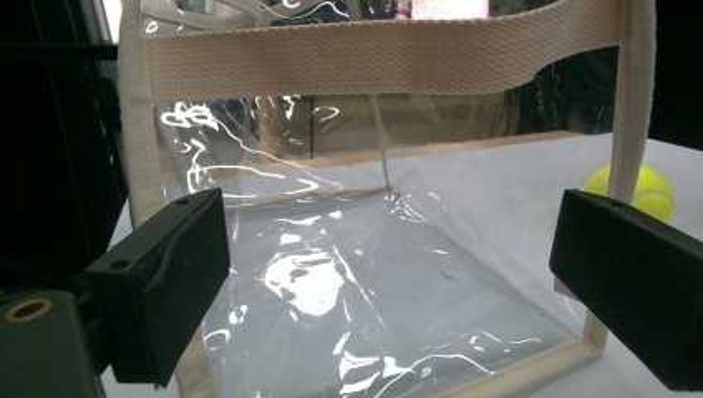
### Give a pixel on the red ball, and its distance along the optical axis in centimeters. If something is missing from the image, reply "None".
None

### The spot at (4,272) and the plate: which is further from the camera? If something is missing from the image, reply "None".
None

### Depth of the broad woven strap at (382,55) from the viewer? If something is missing from the image, reply "None".
About 12.5 centimeters.

### How far into the scene is the tennis ball, counting from the camera? If something is missing from the image, reply "None".
About 28.5 centimeters.

